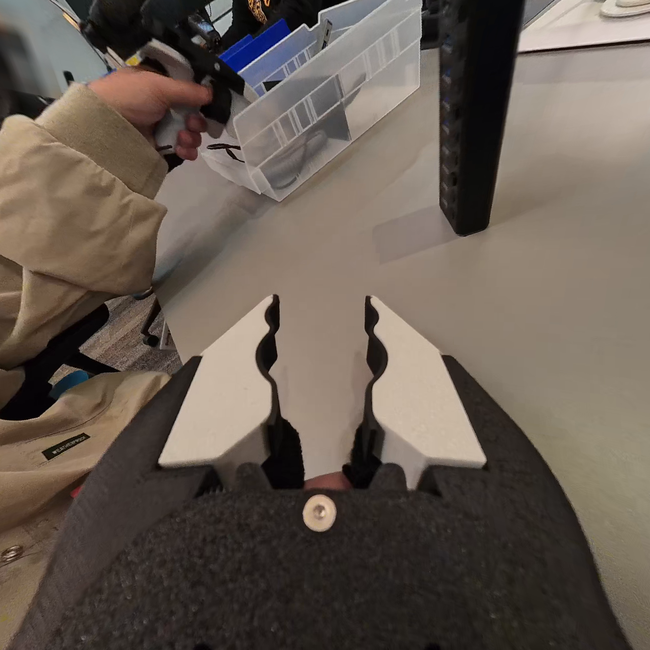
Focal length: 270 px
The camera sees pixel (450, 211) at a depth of 21 cm.
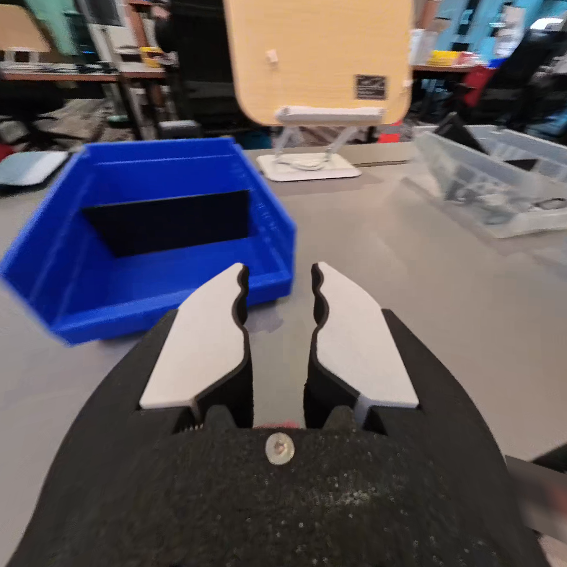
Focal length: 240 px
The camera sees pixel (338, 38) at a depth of 42 cm.
